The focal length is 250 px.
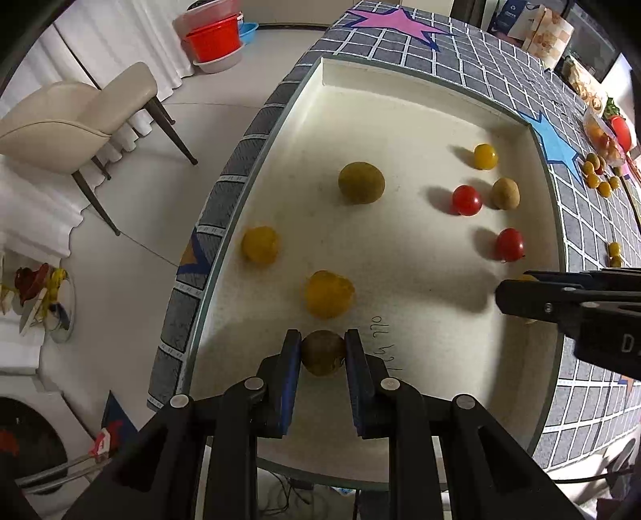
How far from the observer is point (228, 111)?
0.892 meters

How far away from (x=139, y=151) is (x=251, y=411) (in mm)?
1379

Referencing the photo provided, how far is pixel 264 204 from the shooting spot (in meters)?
0.144

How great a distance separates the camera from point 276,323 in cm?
13.4

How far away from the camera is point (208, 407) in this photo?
0.069m

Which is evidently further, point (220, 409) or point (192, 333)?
point (192, 333)

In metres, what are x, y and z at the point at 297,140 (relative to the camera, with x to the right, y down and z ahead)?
(-0.019, -0.098, 0.164)

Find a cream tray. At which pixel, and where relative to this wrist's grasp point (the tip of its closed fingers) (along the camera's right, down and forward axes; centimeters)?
(401, 100), offset (7.2, -19.4, 4.8)

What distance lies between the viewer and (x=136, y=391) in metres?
0.633

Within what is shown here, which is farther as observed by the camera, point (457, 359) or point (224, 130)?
point (224, 130)

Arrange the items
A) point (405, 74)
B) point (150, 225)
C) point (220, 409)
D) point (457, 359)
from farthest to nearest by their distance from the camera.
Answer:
point (150, 225), point (405, 74), point (457, 359), point (220, 409)

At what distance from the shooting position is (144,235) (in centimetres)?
76.5

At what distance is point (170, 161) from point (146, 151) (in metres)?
0.235

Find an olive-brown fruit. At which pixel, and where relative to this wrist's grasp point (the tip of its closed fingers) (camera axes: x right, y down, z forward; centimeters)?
(323, 352), offset (0.0, 0.1, -2.2)

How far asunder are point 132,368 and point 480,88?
116.1cm

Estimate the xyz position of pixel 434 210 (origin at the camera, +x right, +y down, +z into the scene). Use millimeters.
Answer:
(74, -42, 149)

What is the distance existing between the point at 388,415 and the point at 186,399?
0.066 meters

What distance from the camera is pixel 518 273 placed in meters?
0.137

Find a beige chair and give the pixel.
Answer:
(72, 120)

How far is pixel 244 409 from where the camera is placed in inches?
2.50
